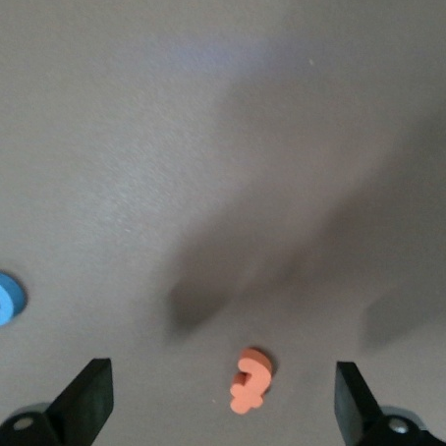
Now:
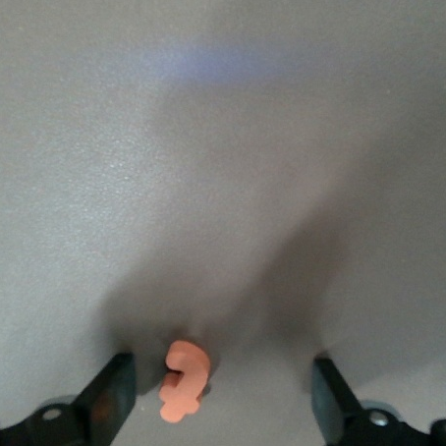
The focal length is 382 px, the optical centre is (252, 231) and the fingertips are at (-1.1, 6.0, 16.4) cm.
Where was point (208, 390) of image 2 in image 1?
[270, 389]
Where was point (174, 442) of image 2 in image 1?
[239, 429]
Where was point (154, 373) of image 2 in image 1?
[226, 373]
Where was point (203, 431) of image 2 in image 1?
[264, 422]
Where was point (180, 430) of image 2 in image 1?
[247, 420]
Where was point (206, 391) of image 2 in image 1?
[268, 390]
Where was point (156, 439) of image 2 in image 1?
[227, 427]
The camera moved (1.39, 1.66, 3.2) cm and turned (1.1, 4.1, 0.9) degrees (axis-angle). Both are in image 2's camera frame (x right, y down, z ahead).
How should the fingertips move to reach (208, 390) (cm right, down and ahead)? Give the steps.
In image 1: (270, 389)
Lens distortion: small
Corrected for the turn = (270, 389) rotated by (-1.1, -4.1, -0.9) degrees = (245, 397)
Disparity in x = 245 - 208 = 37 px
Pixels from centre = 245 - 252 = -7 px
Depth = (focal length · move right - pixels from centre · move ahead) / disparity = (382 · 1.39 - (-7) · 3.2) / 37 = (530.98 - (-22.4)) / 37 = 553.38 / 37 = 15.0 cm
Right of the camera = (x - centre x) · depth / focal length = (208 - 252) · 15.0 / 382 = -1.7 cm
Down from the camera = (y - centre y) · depth / focal length = (390 - 231) · 15.0 / 382 = 6.2 cm
From the fingertips = (right, down, depth) - fingertips = (-1.7, 6.2, 15.0) - (-1.1, 6.0, 16.4) = (-0.6, 0.2, -1.4) cm
If I closed now, would that point be between the fingertips? yes
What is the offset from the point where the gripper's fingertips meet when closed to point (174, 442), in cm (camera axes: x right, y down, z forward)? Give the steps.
In image 1: (239, 429)
Lens distortion: small
Corrected for the turn = (239, 429) rotated by (-1.1, -4.1, -0.9) degrees = (214, 440)
Disparity in x = 214 - 174 = 40 px
Pixels from centre = 214 - 252 = -38 px
Depth = (focal length · move right - pixels from centre · move ahead) / disparity = (382 · 1.39 - (-38) · 3.2) / 40 = (530.98 - (-121.6)) / 40 = 652.58 / 40 = 16.3 cm
Right of the camera = (x - centre x) · depth / focal length = (174 - 252) · 16.3 / 382 = -3.3 cm
Down from the camera = (y - centre y) · depth / focal length = (442 - 231) · 16.3 / 382 = 9.0 cm
From the fingertips = (right, down, depth) - fingertips = (-3.3, 9.0, 16.3) - (-1.1, 6.0, 16.4) = (-2.2, 3.0, -0.1) cm
If I closed now, would that point be between the fingertips? no
